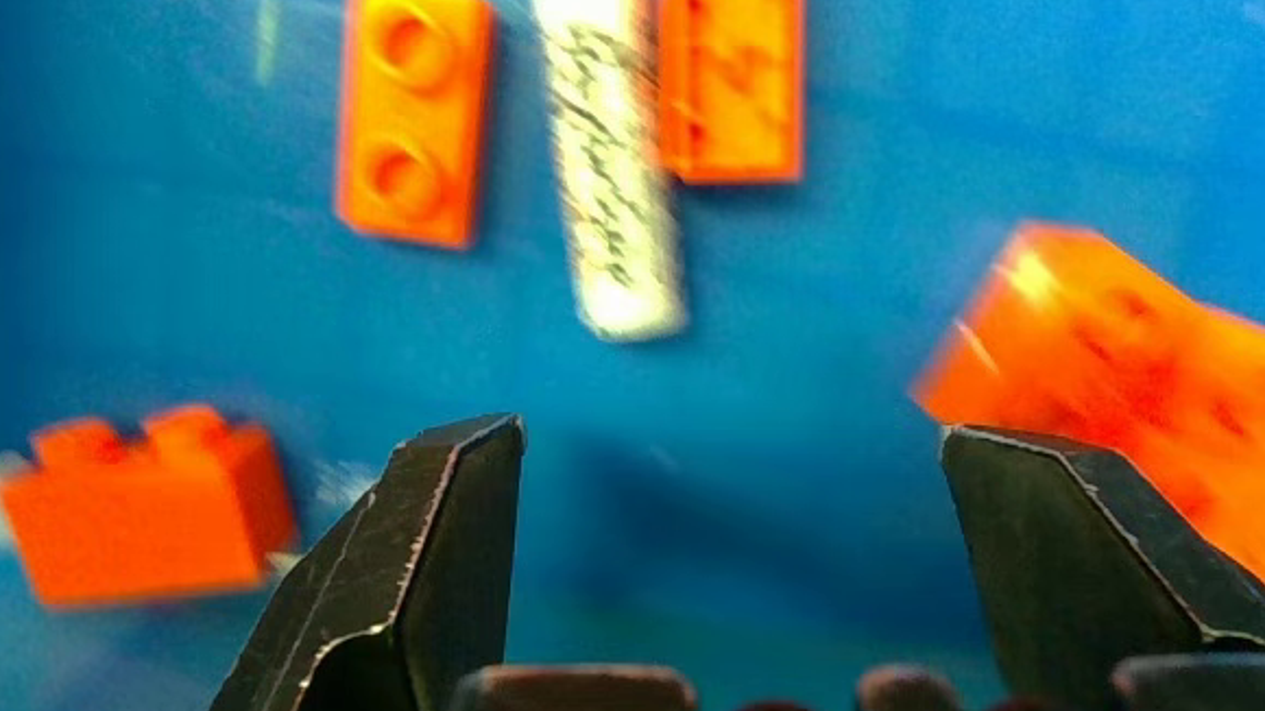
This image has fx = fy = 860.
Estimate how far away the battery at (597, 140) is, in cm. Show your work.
Physical size ≈ 1.3 cm
Edges: (553, 146), (655, 133)
Size in pixels = sqrt((655 - 553)^2 + (146 - 133)^2) = 103 px
Depth = focal length * physical size / size in pixels = 860 * 1.3 / 103 = 10.9 cm
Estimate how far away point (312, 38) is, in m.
0.12
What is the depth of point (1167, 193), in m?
0.13
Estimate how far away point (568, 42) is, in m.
0.11
